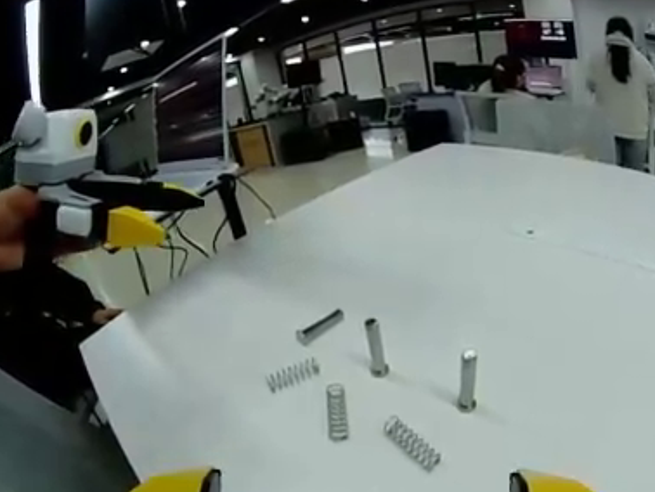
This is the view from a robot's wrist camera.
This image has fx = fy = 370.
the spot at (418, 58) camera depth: 203 in
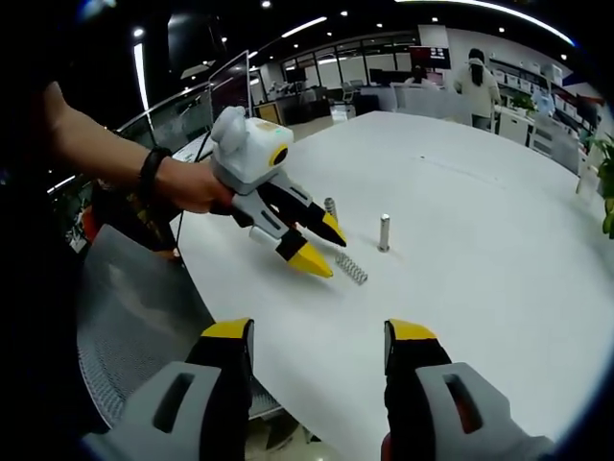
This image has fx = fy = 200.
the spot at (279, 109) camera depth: 168 in
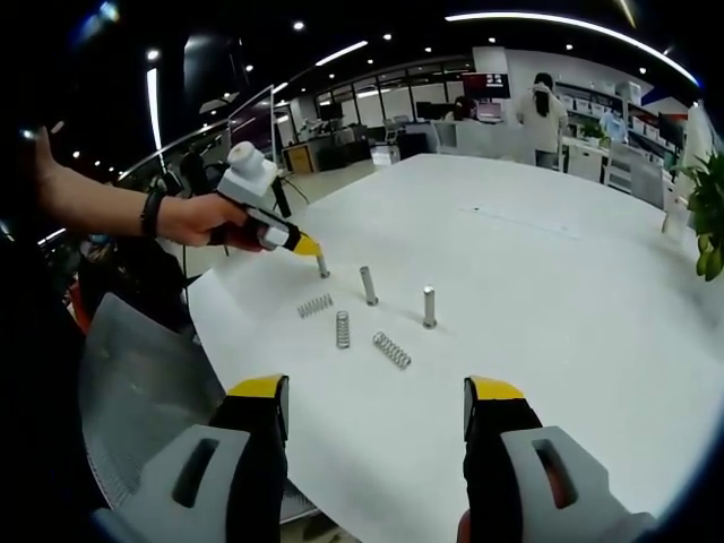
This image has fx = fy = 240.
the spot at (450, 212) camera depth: 20 in
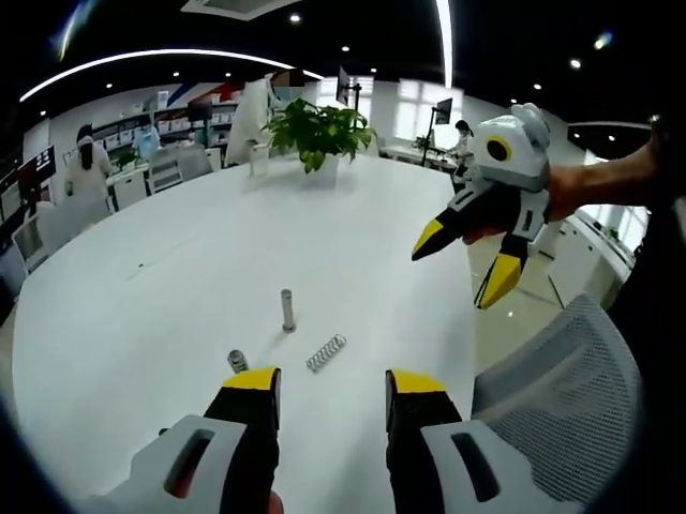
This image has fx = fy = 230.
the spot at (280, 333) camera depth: 10 in
